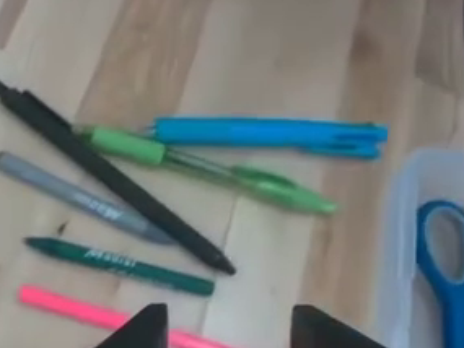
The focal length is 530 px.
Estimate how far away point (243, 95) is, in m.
0.288
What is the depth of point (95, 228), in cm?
24.9
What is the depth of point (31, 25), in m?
0.265
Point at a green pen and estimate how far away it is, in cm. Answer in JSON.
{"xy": [116, 142], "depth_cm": 25.2}
